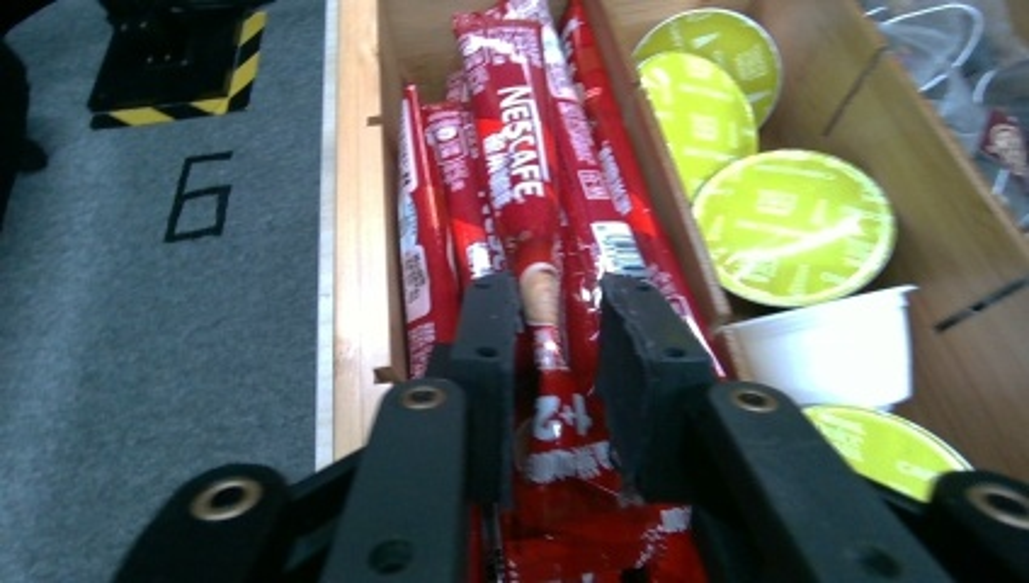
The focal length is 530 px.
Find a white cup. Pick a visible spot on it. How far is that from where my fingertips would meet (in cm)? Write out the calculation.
Where the fingertips would meet: at (559, 326), depth: about 11.4 cm
White cup: at (823, 348), depth: about 12.9 cm
Ahead = object depth - fingertip depth = 12.9 - 11.4 = 1.5 cm
Right of the fingertips: about 6.7 cm
Down from the fingertips: about 0.7 cm
Straight-line distance = sqrt(ahead^2 + right^2 + down^2) = sqrt(1.5^2 + 6.7^2 + 0.7^2) = 6.9 cm
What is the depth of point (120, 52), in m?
1.212
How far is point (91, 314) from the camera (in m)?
0.925
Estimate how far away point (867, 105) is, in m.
0.150
